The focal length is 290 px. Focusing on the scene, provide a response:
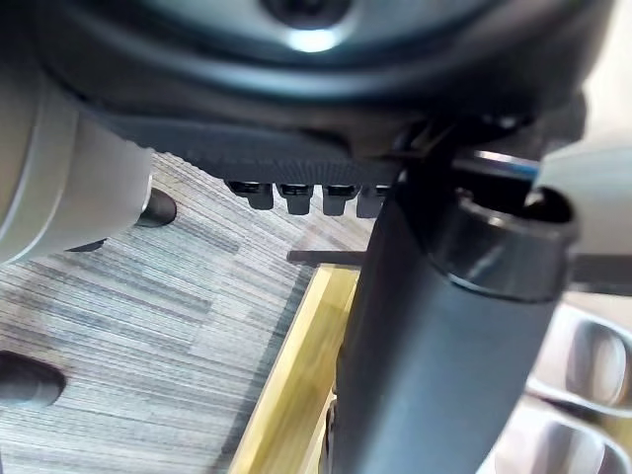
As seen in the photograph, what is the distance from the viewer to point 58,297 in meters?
0.43

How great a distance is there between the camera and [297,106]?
0.136ft

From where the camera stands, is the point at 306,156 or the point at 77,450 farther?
the point at 77,450

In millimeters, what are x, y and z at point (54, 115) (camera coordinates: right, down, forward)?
(-122, -61, 129)

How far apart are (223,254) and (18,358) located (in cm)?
31.4

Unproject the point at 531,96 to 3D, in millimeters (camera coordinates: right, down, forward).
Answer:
(27, -21, 39)

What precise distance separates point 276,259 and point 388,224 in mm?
555

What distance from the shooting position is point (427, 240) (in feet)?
0.12

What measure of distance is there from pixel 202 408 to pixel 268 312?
20.5 centimetres

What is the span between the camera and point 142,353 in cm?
48.9

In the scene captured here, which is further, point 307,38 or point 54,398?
point 54,398

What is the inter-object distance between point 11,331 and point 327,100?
0.59 meters

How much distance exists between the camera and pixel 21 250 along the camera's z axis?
0.15 m

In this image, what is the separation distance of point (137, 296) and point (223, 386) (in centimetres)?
22.7

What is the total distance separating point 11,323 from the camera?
0.41 m

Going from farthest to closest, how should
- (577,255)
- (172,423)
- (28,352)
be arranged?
(172,423)
(28,352)
(577,255)

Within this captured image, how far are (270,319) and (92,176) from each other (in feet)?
1.51

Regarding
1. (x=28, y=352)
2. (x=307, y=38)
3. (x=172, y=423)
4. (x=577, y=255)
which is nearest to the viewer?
(x=307, y=38)

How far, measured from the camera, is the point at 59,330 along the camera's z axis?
435 mm

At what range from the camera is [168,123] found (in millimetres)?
47

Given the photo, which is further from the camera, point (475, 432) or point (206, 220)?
point (206, 220)

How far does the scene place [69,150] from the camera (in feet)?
0.48

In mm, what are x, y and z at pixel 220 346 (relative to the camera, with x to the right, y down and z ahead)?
(-201, 176, 549)
